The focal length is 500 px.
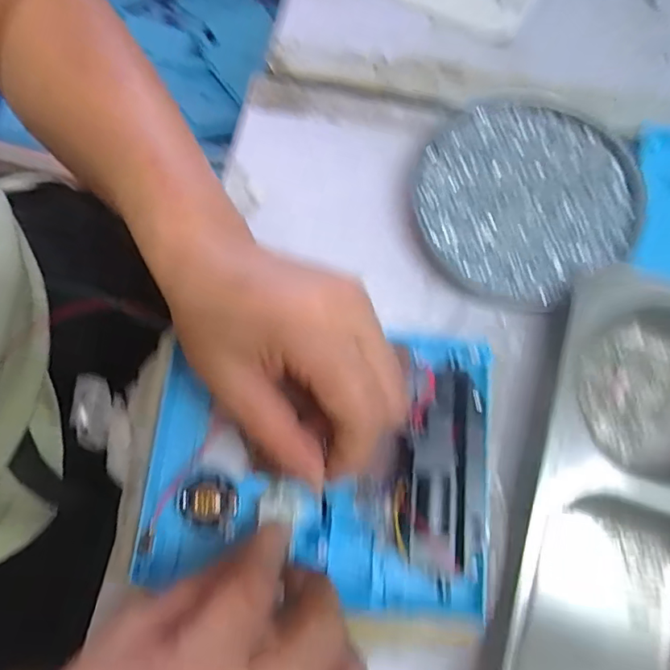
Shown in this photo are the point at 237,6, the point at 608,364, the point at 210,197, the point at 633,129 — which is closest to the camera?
the point at 210,197

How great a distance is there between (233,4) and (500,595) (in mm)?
1069

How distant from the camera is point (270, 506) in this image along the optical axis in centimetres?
23.5

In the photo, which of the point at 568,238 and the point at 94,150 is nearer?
the point at 94,150

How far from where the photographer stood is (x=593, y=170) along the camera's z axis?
31.0 cm

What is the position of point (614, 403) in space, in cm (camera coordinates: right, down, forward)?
(16.0, 4.0, 28.5)

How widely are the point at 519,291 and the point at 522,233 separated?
3.9cm

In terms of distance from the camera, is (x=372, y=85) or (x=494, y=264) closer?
(x=494, y=264)

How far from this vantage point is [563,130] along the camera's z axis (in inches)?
12.44

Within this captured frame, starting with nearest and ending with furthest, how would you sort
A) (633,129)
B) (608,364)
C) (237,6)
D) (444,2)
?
(608,364) → (633,129) → (444,2) → (237,6)

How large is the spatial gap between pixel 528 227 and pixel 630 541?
18.5 centimetres

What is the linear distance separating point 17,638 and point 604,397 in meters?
0.429

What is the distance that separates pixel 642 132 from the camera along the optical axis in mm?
324

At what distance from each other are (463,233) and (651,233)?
0.359 ft

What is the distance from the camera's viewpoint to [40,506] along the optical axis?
1.024 feet

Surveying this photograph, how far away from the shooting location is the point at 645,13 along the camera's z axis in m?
0.362

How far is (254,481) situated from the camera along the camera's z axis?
24.6cm

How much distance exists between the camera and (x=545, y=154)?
317 mm

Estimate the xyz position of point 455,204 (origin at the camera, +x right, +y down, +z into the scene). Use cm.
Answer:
(7.5, -8.1, 31.0)

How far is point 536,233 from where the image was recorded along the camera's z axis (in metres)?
0.306

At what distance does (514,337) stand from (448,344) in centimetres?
5.2

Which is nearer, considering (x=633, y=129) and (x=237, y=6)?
(x=633, y=129)

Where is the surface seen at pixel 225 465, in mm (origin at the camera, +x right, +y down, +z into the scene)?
(-55, 66, 250)
